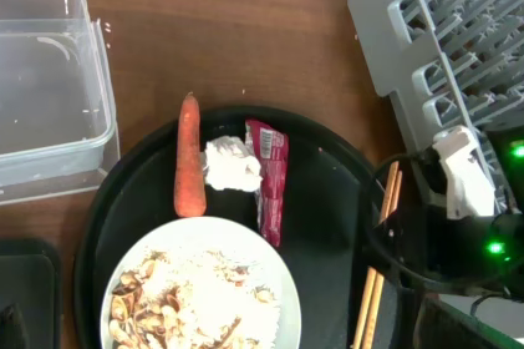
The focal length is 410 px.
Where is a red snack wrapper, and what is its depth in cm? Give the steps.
Location: (268, 141)
Opposite edges: (266, 125), (266, 239)
Apparent size = 239 - 125 = 114 px
Physical size ≈ 12.6 cm
Depth = focal length × physical size / apparent size = 410 × 12.6 / 114 = 45.3 cm
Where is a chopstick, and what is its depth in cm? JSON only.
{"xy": [374, 287], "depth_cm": 39.7}
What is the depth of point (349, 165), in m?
0.475
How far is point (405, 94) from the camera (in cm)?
48.9
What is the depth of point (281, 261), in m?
0.400
